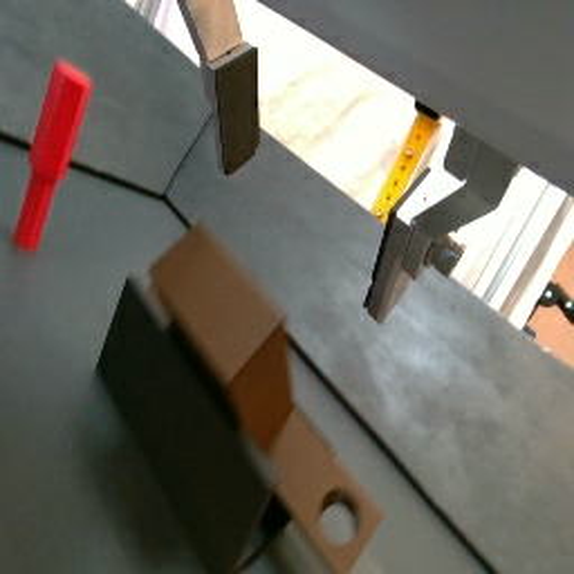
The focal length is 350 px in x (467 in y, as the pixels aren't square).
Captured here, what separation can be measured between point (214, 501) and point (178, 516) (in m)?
0.025

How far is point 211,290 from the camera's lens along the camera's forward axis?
5.85 inches

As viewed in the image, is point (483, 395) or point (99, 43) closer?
point (483, 395)

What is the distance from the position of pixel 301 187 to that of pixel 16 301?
0.394m

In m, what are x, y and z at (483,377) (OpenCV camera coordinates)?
(0.220, 0.072, 0.377)

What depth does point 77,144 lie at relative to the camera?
418 mm

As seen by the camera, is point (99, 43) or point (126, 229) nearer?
point (126, 229)

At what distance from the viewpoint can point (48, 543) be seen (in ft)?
0.423

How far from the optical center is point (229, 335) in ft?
0.453

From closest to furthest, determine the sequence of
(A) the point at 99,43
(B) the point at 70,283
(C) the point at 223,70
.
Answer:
(C) the point at 223,70 < (B) the point at 70,283 < (A) the point at 99,43

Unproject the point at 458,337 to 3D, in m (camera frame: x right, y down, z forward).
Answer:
(0.205, 0.041, 0.401)

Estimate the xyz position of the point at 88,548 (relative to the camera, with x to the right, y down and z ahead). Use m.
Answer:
(-0.075, 0.076, 0.135)

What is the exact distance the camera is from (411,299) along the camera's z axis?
42.7cm

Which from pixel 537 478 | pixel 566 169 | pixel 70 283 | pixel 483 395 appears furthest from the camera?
pixel 483 395

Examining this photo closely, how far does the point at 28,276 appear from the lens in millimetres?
231

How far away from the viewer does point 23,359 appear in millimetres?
181

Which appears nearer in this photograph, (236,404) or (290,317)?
(236,404)

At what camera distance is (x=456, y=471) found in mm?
332

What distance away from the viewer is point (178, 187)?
0.542 m

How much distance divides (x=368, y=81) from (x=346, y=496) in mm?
524

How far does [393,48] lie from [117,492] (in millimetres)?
169

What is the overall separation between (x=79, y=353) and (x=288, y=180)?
38.9 centimetres
